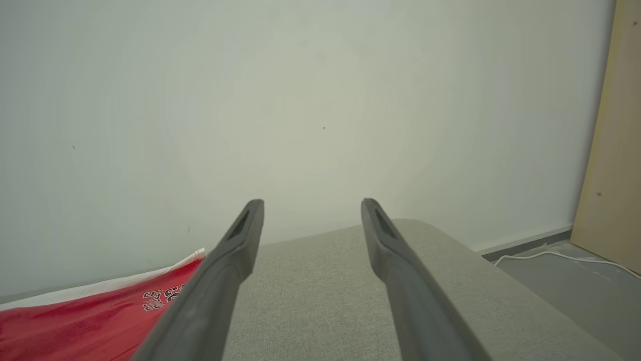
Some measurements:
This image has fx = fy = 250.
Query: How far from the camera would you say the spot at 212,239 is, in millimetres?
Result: 615 millimetres
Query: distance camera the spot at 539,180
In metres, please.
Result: 0.783 metres
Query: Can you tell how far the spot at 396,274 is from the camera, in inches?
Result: 2.8 inches
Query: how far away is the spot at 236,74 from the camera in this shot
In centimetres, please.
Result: 52.8 centimetres
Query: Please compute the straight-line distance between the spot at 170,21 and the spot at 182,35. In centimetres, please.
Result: 3.3 centimetres
